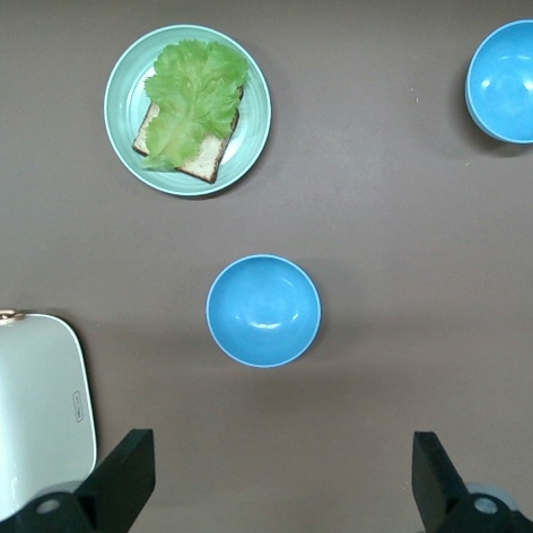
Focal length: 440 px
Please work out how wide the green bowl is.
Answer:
20.1cm
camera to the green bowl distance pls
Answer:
53.4cm
